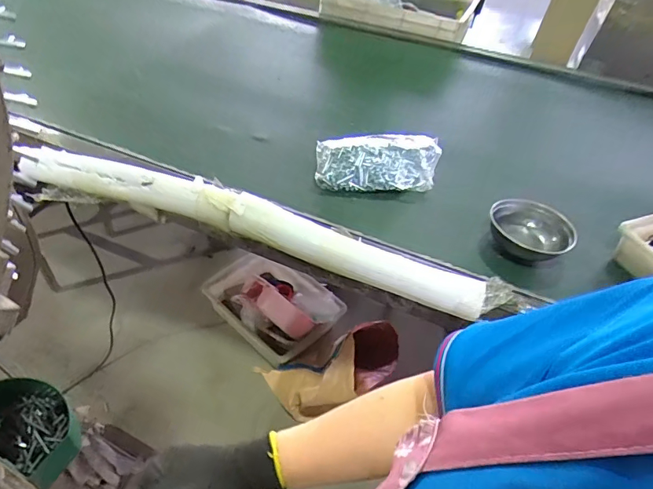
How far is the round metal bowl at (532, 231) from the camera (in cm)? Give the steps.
Endpoints: (491, 231), (576, 231)
Actual size ~ 17.0 cm
Size in pixels = 576 - 491 = 85 px
Focal length ~ 440 px
Distance from the camera = focal length * actual size / size in pixels = 440 * 17.0 / 85 = 88.0 cm
